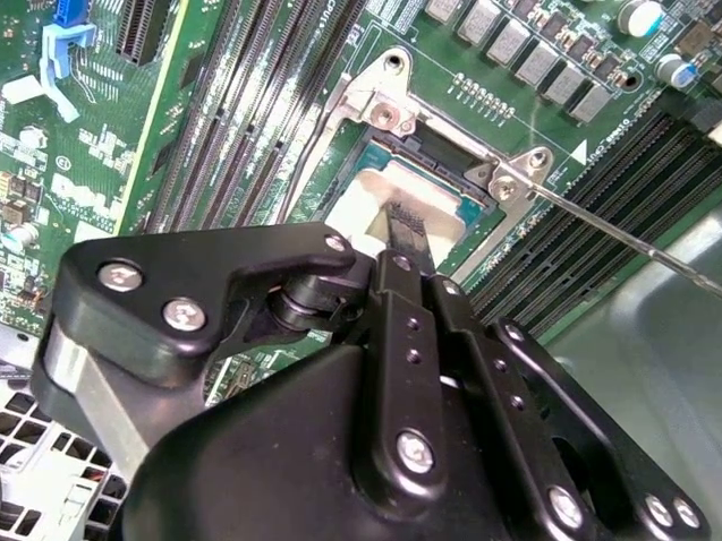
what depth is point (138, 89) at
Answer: about 14.0 cm
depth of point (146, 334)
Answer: about 6.6 cm
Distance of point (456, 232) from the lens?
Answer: about 15.6 cm
